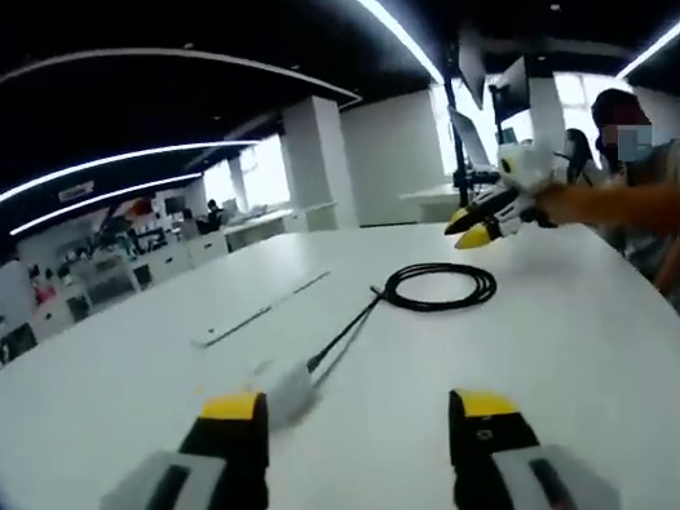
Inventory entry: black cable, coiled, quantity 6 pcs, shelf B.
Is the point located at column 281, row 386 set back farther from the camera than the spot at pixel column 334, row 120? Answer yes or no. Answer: No.
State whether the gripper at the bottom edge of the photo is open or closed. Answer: It is open.
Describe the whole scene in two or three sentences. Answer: A gripper with yellow-tipped black fingers faces a large white table holding a coiled black cable with a white piece at its end. On the right, a person's arm reaches over the table with a second yellow-tipped gripper device. Behind it is an office-like room with a dark ceiling, long strip lights, bright windows and people in the background.
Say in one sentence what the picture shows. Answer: The picture shows a gripper's view of a white table with a black cable on it, in a bright room with a dark ceiling.
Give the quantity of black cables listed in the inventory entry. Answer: The entry lists 6 pcs.
